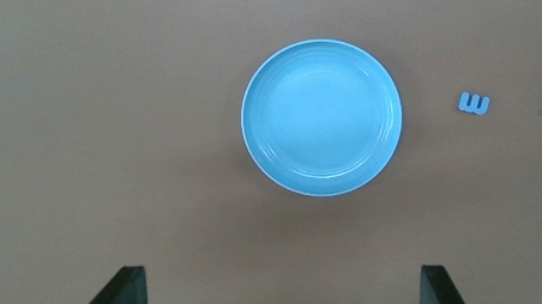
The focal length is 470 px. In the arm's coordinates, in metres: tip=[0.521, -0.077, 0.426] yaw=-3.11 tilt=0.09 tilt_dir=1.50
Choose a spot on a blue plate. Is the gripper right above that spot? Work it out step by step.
Blue plate: pixel (321, 117)
Where the gripper would land: (309, 91)
Gap right in the image ~ 0.015 m
Gap up in the image ~ -0.034 m
Image right, in the arm's axes = (cos(yaw), sin(yaw)) = (cos(-3.11), sin(-3.11)) = (-1.000, -0.032)
Image up, in the arm's axes = (-sin(yaw), cos(yaw)) = (0.032, -1.000)
Move = gap right * image right + gap up * image up = 0.015 * (-1.000, -0.032) + (-0.034) * (0.032, -1.000) = (-0.016, 0.034) m
Goal = tip + move = (0.521, -0.077) + (-0.016, 0.034) = (0.505, -0.043) m
Length of the move = sqrt((-0.016)**2 + 0.034**2) = 0.038 m
Lined up (within 0.02 m)? 0.038 >= 0.02, so no
